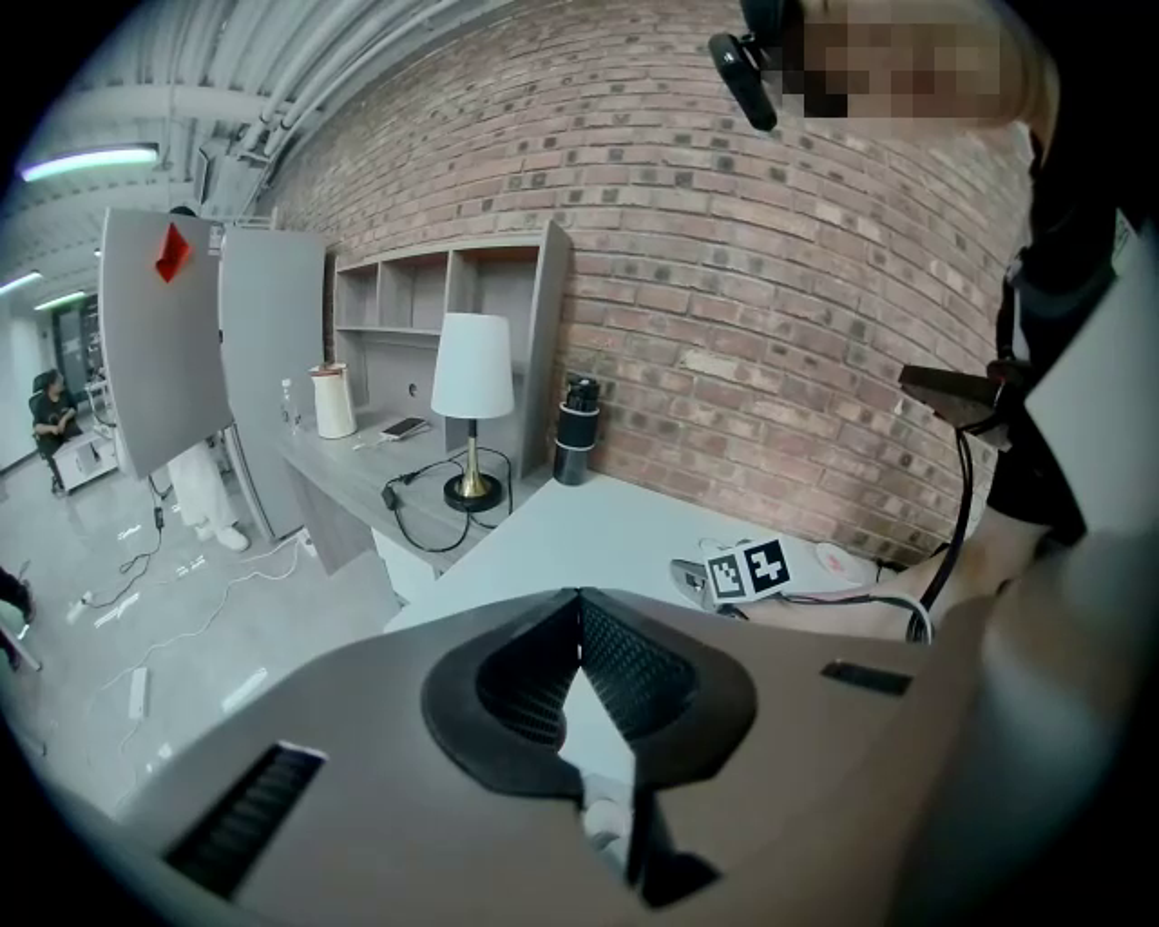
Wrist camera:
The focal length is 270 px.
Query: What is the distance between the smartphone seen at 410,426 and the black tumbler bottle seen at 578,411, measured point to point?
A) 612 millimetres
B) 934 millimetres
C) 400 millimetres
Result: A
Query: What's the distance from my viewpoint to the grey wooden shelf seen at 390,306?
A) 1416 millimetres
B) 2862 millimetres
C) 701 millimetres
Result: C
